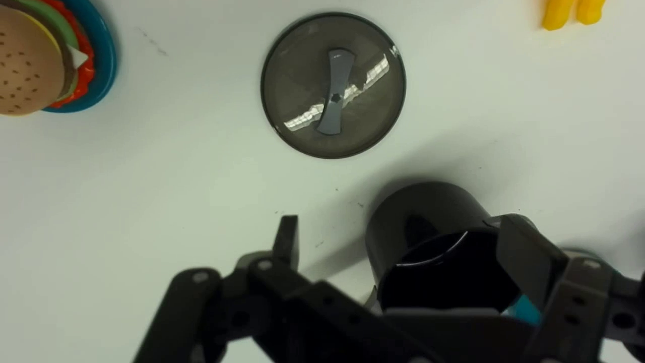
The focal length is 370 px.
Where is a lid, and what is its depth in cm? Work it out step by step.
Position in the image: (332, 73)
Endpoints: (261, 85), (404, 85)
Size in pixels = 404 − 261 = 143 px
Physical size ≈ 11.2 cm
Distance from the camera = focal length × physical size / size in pixels = 370 × 11.2 / 143 = 29.0 cm
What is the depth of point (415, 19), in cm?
27.0
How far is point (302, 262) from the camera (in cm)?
37.0
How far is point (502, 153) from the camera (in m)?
0.33
